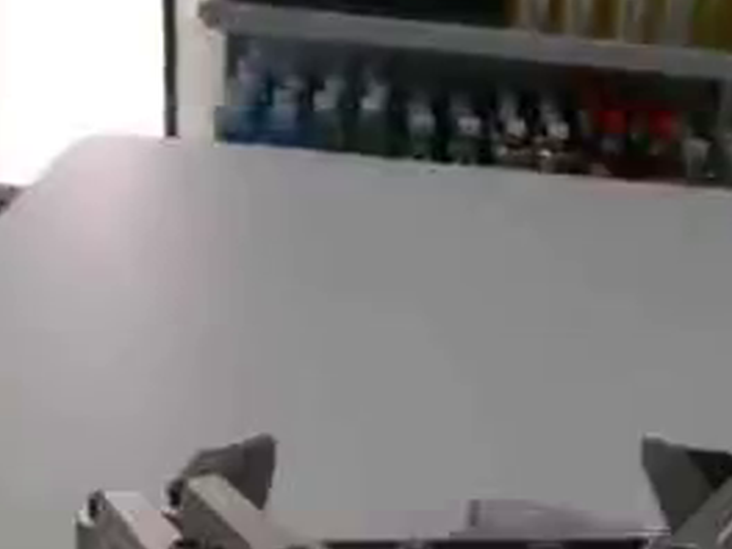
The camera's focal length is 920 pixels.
Which one is more in the foreground, the spot at pixel x=370, y=173 or the spot at pixel x=542, y=70? Answer in a sentence. Answer: Comparing the spot at pixel x=370, y=173 with the spot at pixel x=542, y=70, the nearer to the camera is the spot at pixel x=370, y=173.
Is the spot at pixel x=472, y=162 more distant from the camera than 3 metres? Answer: no
What is the depth value of the spot at pixel x=248, y=262 (meters)? Answer in a sentence. Answer: Measured from the camera, the spot at pixel x=248, y=262 is 0.51 metres away.
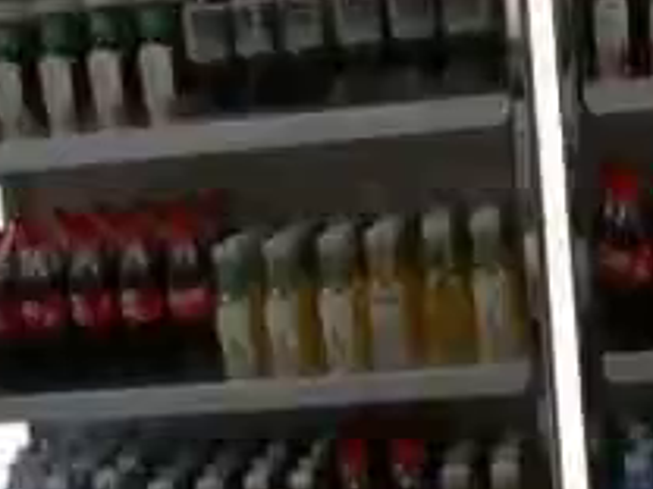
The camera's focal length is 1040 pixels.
Which one is more in the foreground, the spot at pixel x=61, y=368 or the spot at pixel x=532, y=42? Answer in a sentence. Answer: Comparing the spot at pixel x=61, y=368 with the spot at pixel x=532, y=42, the nearer to the camera is the spot at pixel x=532, y=42.
Is the spot at pixel x=14, y=308 more distant from the camera than 1 metre? Answer: yes
What is the depth value of the spot at pixel x=456, y=352 (meters)? Answer in a sentence. Answer: Measured from the camera, the spot at pixel x=456, y=352 is 1.42 metres away.
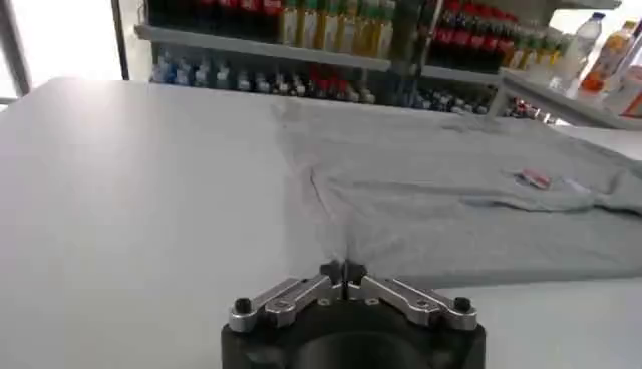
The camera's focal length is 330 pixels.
Which one is more in the foreground, the spot at pixel x=79, y=333 or the spot at pixel x=577, y=230? Answer in a sentence. Answer: Comparing the spot at pixel x=79, y=333 with the spot at pixel x=577, y=230, the nearer to the camera is the spot at pixel x=79, y=333.
Is the spot at pixel x=139, y=344 more distant from the camera than 0.1 metres? Answer: yes
What is the depth value of the spot at pixel x=492, y=42 (meters)? Answer in a sentence. Answer: Measured from the camera, the spot at pixel x=492, y=42 is 1.35 metres away.
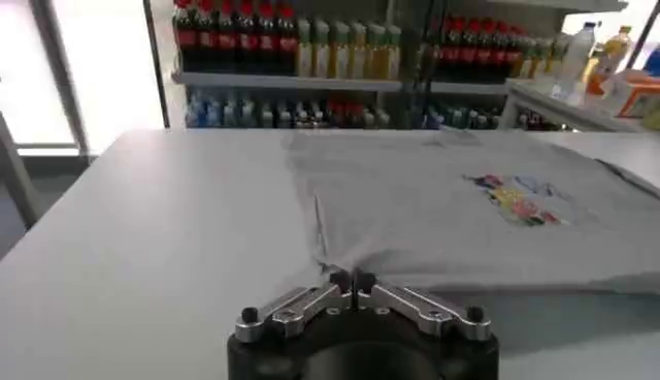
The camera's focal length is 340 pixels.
Which one is more in the foreground, the spot at pixel x=308, y=241 or the spot at pixel x=13, y=225? Answer in a sentence. Answer: Comparing the spot at pixel x=308, y=241 with the spot at pixel x=13, y=225, the nearer to the camera is the spot at pixel x=308, y=241.
Is the spot at pixel x=101, y=35 more distant from the camera than 0.85 metres? Answer: yes
What is the depth value of the spot at pixel x=386, y=183 (meters)? Answer in a sentence. Answer: Measured from the camera, the spot at pixel x=386, y=183 is 0.50 metres away.
